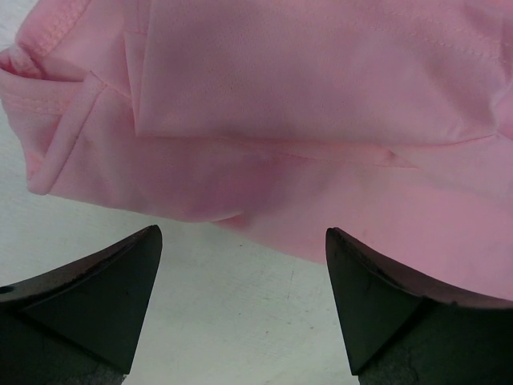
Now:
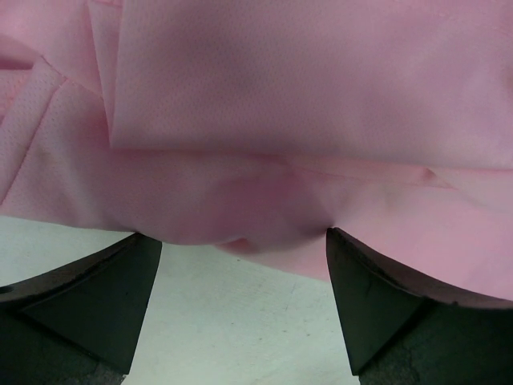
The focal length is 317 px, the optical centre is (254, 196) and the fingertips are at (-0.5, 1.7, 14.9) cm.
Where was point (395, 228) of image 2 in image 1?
[372, 209]
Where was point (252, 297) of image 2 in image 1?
[255, 285]
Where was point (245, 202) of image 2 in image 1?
[241, 184]
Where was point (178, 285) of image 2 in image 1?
[188, 271]
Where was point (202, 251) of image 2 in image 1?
[208, 235]
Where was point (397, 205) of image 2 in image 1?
[370, 186]
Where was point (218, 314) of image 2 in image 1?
[226, 303]
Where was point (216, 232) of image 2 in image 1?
[220, 210]
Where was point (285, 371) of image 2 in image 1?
[294, 372]
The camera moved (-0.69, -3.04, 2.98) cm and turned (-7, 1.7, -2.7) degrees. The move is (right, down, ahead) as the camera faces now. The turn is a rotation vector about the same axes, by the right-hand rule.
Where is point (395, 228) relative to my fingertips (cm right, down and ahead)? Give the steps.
Same point in image 1: (372, 209)
Lens distortion: small
Without the rotation = (372, 209) rotated by (7, -1.7, 2.7) degrees = (362, 176)
Shift in y = 176 − 228 = -52 px
Pixels from centre = 176 − 196 = -20 px
Depth = (focal length × move down − pixels from centre × move ahead) / shift = (317 × (-3.04) − (-20) × 2.98) / (-52) = (-963.68 − (-59.6)) / (-52) = -904.08 / (-52) = 17.4 cm
Right of the camera = (x − centre x) × depth / focal length = (395 − 254) × 17.4 / 317 = 7.7 cm
Down from the camera = (y − centre y) × depth / focal length = (228 − 196) × 17.4 / 317 = 1.8 cm
Offset = (right, down, depth) − fingertips = (7.7, 1.8, 17.4) − (-0.5, 1.7, 14.9) = (8.2, 0.1, 2.5) cm
Between the fingers? no
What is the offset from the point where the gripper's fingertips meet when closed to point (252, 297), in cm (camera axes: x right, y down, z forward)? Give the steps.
Same point in image 1: (255, 285)
Lens distortion: small
Without the rotation = (255, 285) rotated by (7, -1.7, 2.7) degrees = (242, 244)
Shift in y = 244 − 297 = -53 px
Pixels from centre = 244 − 196 = 48 px
Depth = (focal length × move down − pixels from centre × move ahead) / shift = (317 × (-3.04) − 48 × 2.98) / (-53) = (-963.68 − 143.04) / (-53) = -1106.72 / (-53) = 20.9 cm
Right of the camera = (x − centre x) × depth / focal length = (252 − 254) × 20.9 / 317 = -0.1 cm
Down from the camera = (y − centre y) × depth / focal length = (297 − 196) × 20.9 / 317 = 6.7 cm
Offset = (right, down, depth) − fingertips = (-0.1, 6.7, 20.9) − (-0.5, 1.7, 14.9) = (0.4, 5.0, 6.0) cm
Between the fingers? no
